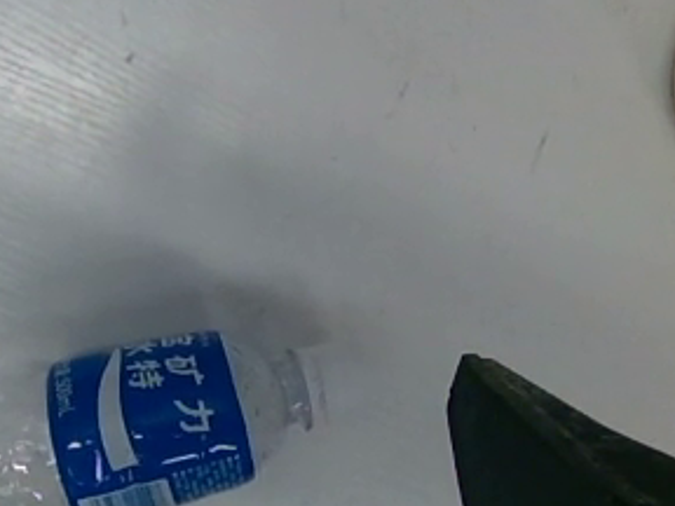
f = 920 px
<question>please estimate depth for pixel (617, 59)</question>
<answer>Roughly 39.4 cm.</answer>
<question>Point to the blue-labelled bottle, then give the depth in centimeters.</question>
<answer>(146, 429), 31.6 cm</answer>
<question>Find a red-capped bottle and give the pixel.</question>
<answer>I can't tell, because I don't see any red-capped bottle.</answer>
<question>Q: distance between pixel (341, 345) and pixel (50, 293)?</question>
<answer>The distance is about 12.2 cm.</answer>
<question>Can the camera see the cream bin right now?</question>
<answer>No.</answer>
